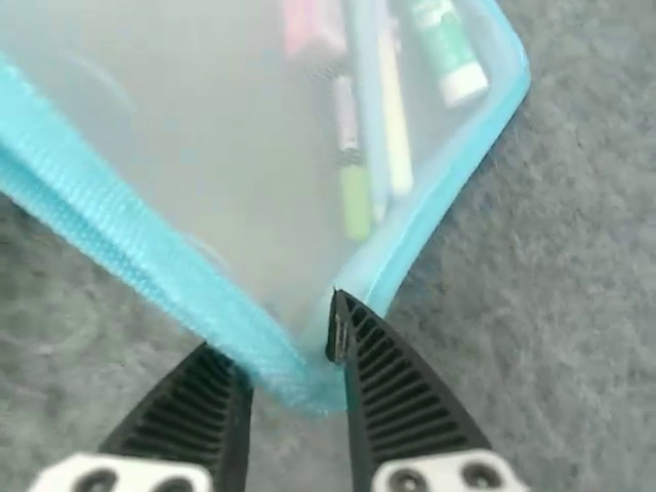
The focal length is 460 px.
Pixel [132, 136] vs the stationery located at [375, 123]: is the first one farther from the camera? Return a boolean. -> False
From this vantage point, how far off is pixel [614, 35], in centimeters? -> 24.2 centimeters
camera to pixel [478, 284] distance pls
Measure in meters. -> 0.206 meters
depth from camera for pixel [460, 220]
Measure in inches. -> 8.2 inches
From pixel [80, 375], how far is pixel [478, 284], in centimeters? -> 16.1 centimeters
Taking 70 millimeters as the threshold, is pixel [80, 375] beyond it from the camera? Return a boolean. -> True
